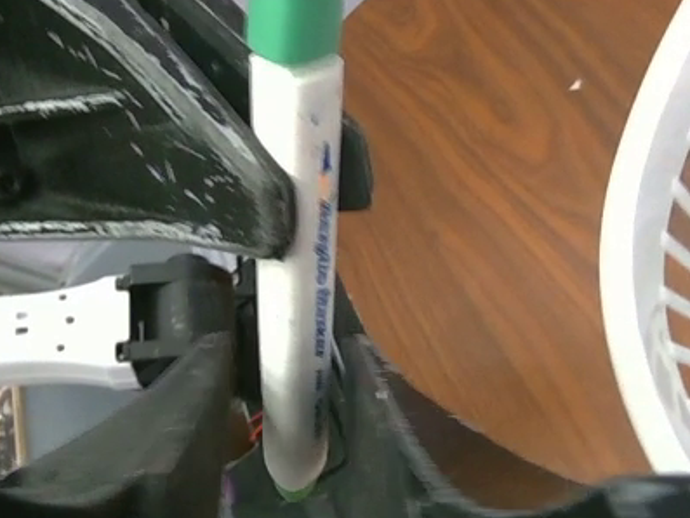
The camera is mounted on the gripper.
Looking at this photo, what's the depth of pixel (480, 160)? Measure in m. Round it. 0.49
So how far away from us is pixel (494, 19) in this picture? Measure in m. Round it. 0.53
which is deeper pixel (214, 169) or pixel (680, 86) pixel (680, 86)
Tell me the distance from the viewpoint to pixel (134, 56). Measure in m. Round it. 0.10
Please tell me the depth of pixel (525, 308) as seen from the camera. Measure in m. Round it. 0.44
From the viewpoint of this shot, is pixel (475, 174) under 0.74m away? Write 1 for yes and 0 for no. 1
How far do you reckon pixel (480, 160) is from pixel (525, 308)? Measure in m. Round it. 0.12
